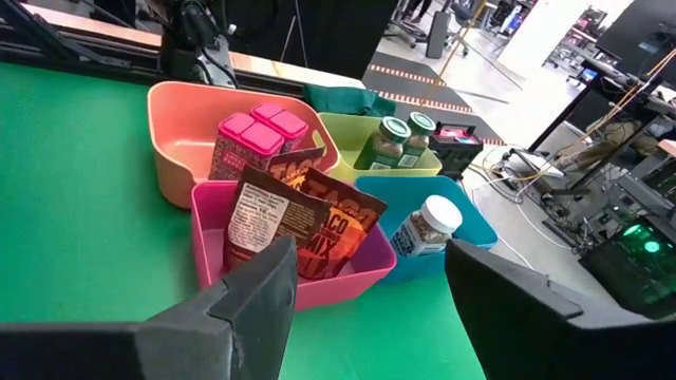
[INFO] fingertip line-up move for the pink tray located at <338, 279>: Left by 1.6 centimeters, then down by 12.4 centimeters.
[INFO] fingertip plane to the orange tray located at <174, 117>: 32.3 centimeters.
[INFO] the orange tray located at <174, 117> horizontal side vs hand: Left.
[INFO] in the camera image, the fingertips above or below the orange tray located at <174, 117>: Below.
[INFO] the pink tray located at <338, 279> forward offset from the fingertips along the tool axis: 16.3 centimeters.
